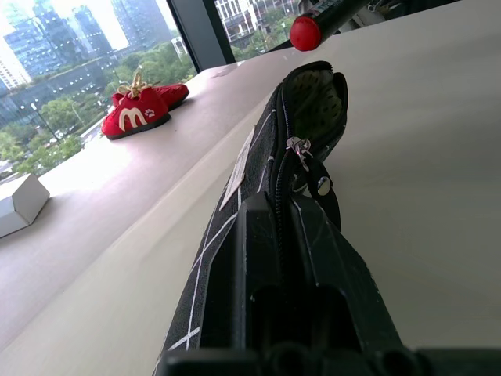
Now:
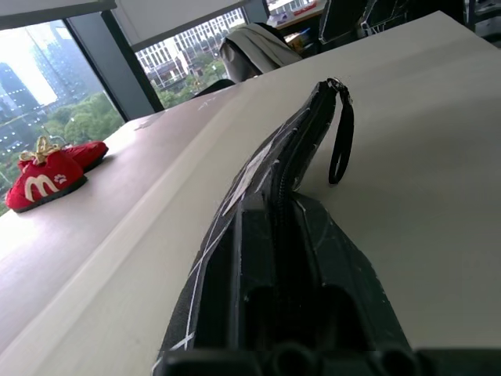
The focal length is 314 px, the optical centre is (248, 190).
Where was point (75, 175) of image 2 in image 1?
[162, 111]
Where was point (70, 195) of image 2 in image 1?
[156, 129]
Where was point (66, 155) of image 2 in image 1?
[155, 92]
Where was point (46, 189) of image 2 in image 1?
[136, 121]
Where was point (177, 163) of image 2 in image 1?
hidden
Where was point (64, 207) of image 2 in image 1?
[152, 138]
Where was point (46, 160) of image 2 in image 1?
[139, 94]
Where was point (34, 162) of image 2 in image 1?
[129, 95]
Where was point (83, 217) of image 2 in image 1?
[173, 148]
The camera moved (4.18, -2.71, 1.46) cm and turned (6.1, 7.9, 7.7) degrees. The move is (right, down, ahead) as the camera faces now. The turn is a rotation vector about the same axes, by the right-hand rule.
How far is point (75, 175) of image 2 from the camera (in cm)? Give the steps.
Same point in image 1: (162, 111)
Lens distortion: small
Corrected for the turn = (162, 111) rotated by (-6.1, -7.9, -7.7) degrees = (108, 158)
Shift in x = 108 − 75 = 33 px
Pixels from centre = 108 − 248 = -140 px
Depth = (focal length × move right − pixels from centre × move ahead) ÷ shift = (314 × 4.18 − (-140) × 1.46) ÷ 33 = (1312.52 − (-204.4)) ÷ 33 = 1516.92 ÷ 33 = 46.0 cm
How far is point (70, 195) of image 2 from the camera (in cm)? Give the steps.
Same point in image 1: (156, 129)
Lens distortion: small
Corrected for the turn = (156, 129) rotated by (-6.1, -7.9, -7.7) degrees = (103, 177)
Shift in x = 103 − 70 = 33 px
Pixels from centre = 103 − 248 = -145 px
Depth = (focal length × move right − pixels from centre × move ahead) ÷ shift = (314 × 4.18 − (-145) × 1.46) ÷ 33 = (1312.52 − (-211.7)) ÷ 33 = 1524.22 ÷ 33 = 46.2 cm
